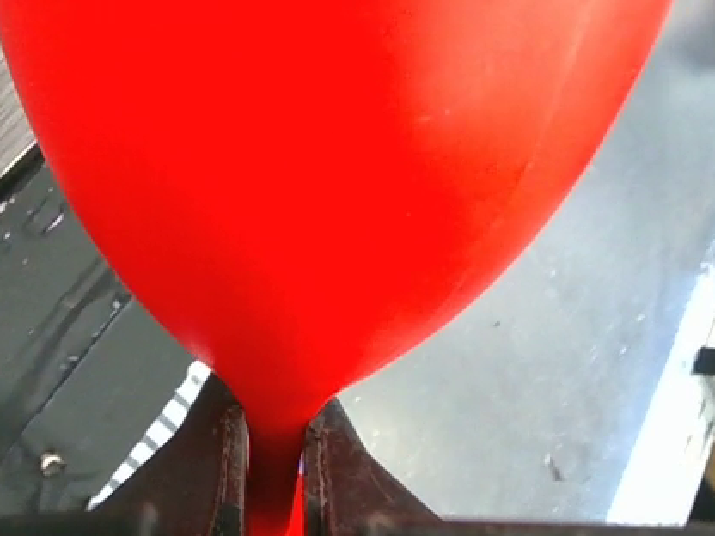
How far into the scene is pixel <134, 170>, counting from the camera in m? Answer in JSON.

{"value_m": 0.077}

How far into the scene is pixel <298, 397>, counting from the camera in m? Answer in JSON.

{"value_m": 0.099}

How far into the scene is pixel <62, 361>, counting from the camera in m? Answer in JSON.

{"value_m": 0.273}

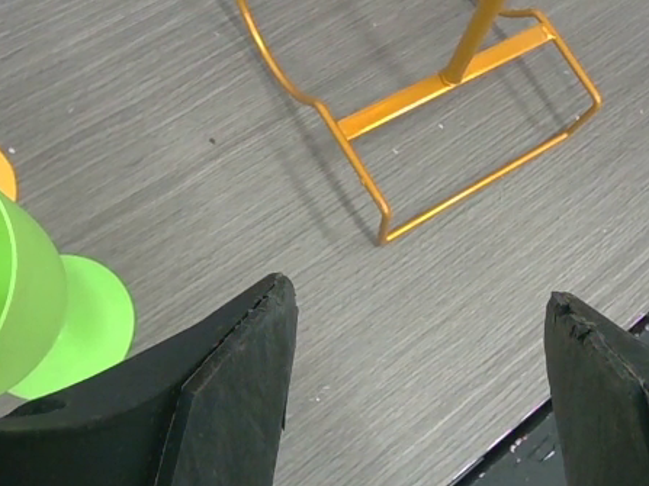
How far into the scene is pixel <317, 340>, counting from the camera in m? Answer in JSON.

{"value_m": 0.358}

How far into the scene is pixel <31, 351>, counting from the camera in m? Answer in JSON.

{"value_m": 0.224}

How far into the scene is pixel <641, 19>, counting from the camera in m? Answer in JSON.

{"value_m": 0.414}

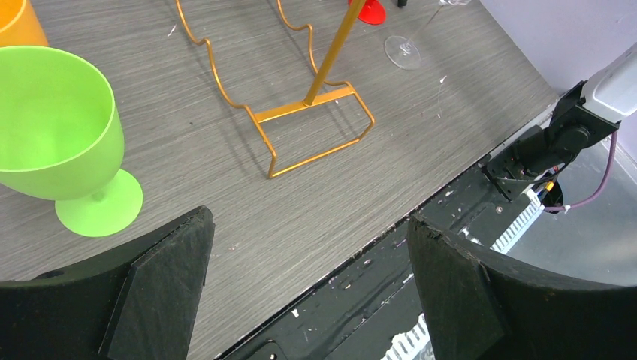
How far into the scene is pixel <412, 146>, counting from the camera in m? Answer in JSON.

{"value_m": 0.495}

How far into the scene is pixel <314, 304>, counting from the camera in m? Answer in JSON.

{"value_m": 0.356}

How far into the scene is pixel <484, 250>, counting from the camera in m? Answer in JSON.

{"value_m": 0.099}

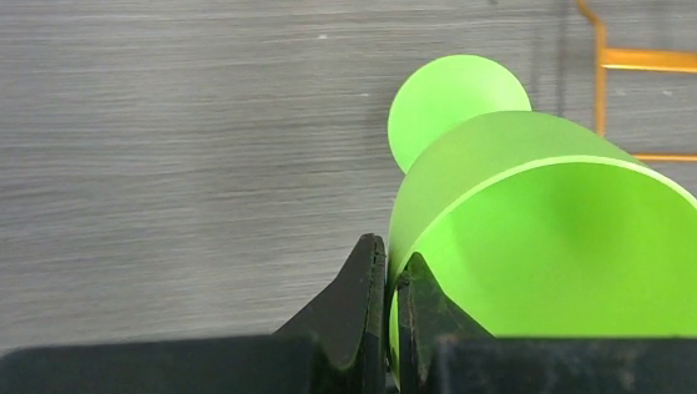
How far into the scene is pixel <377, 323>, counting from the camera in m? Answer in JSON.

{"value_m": 0.092}

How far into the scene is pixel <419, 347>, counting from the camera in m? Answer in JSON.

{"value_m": 0.076}

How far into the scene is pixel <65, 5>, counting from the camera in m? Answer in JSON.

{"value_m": 0.351}

